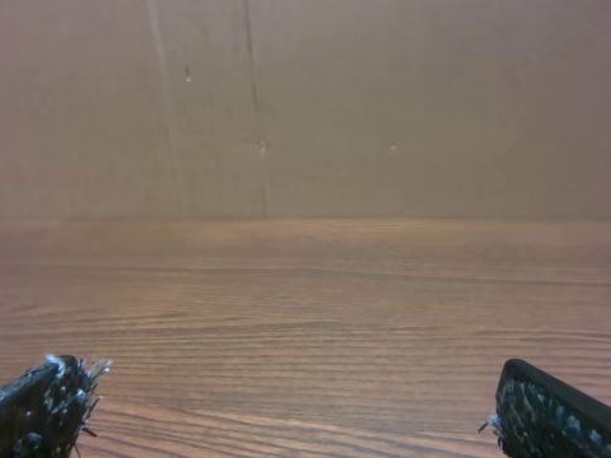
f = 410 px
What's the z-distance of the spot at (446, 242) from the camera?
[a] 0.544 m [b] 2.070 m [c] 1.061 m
[a] 0.544 m
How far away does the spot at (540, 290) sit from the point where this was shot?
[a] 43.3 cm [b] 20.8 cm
[a] 43.3 cm
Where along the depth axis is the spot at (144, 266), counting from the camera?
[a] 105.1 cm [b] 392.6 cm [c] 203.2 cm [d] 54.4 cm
[d] 54.4 cm
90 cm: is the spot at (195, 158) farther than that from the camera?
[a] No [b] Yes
[a] No
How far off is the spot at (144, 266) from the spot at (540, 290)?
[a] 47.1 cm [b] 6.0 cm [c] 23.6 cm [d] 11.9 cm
[a] 47.1 cm
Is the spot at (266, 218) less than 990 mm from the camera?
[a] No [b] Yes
[b] Yes
